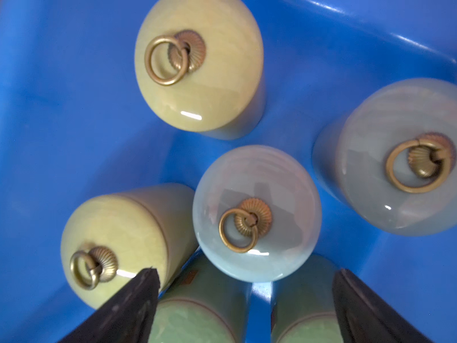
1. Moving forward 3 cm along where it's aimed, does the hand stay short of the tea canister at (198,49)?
yes
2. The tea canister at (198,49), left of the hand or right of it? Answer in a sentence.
To grasp the tea canister at (198,49), the jaws have to slide left.
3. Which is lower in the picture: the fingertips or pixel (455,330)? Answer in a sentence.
In the picture, pixel (455,330) appears lower than the fingertips.
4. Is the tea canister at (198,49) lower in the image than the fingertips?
No.
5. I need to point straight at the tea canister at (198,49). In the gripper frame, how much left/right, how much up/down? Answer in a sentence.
In the gripper's frame, pointing the fingers straight at the tea canister at (198,49) calls for a shift of 3.1 cm left and 9.7 cm up.
